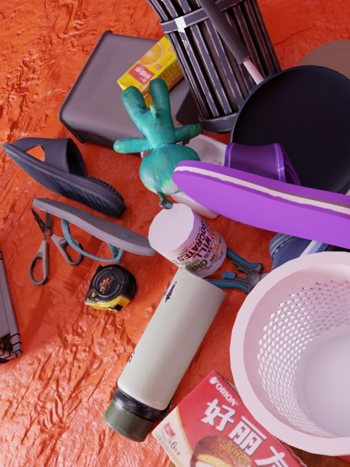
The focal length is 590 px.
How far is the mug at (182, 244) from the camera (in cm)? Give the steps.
Opposite edges: (155, 215), (220, 267)
Physical size across the view: about 11.8 cm
Size in the image = sqrt((220 - 155)^2 + (267 - 215)^2) = 83 px
Distance = focal length * physical size / size in the image = 590 * 11.8 / 83 = 83.9 cm
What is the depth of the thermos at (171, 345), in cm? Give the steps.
Opposite edges: (201, 277), (123, 436)
Physical size across the view: about 23.9 cm
Size in the image = sqrt((201 - 123)^2 + (436 - 277)^2) = 177 px
Distance = focal length * physical size / size in the image = 590 * 23.9 / 177 = 79.7 cm
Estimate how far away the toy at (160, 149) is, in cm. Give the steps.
Opposite edges: (157, 78), (168, 208)
Physical size across the view: about 18.1 cm
Size in the image = sqrt((168 - 157)^2 + (208 - 78)^2) = 130 px
Distance = focal length * physical size / size in the image = 590 * 18.1 / 130 = 82.1 cm
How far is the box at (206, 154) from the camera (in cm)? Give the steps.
Opposite edges: (173, 117), (215, 218)
Physical size across the view: about 16.3 cm
Size in the image = sqrt((215 - 173)^2 + (218 - 117)^2) = 109 px
Distance = focal length * physical size / size in the image = 590 * 16.3 / 109 = 88.2 cm
